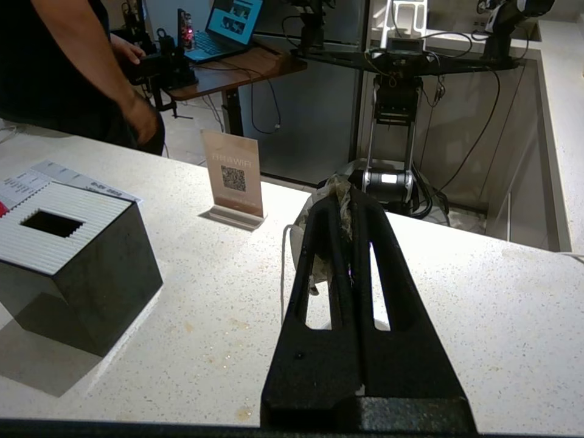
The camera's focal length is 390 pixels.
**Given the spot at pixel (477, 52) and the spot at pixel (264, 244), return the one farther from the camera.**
spot at pixel (477, 52)

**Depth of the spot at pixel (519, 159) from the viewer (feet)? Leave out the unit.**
4

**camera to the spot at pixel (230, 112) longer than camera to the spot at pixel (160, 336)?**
Yes.

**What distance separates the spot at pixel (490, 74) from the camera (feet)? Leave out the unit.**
4

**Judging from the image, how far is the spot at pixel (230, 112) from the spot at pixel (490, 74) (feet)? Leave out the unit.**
3

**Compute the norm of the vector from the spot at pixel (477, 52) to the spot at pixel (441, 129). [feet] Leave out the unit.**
1

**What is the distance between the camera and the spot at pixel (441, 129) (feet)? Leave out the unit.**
5

